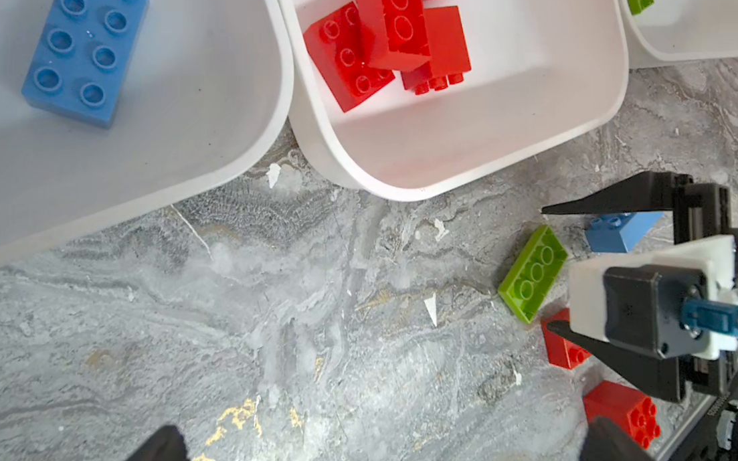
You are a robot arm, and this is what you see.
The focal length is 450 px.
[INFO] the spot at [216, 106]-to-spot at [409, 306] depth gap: 6cm
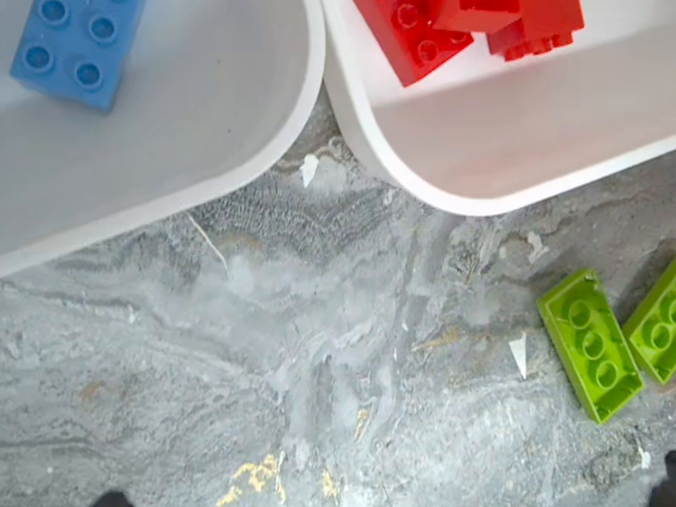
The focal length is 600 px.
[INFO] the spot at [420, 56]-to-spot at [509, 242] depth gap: 4cm
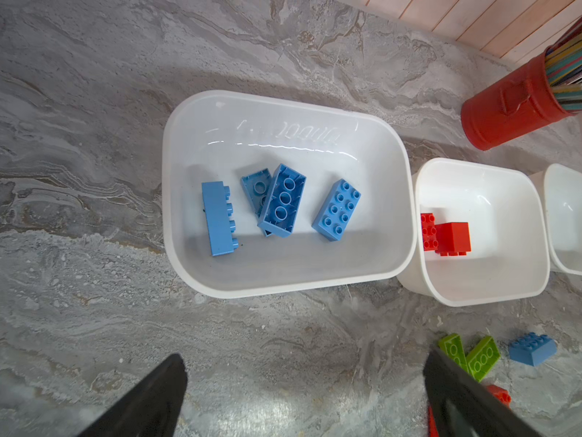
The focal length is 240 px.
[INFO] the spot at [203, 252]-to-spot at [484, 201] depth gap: 13cm
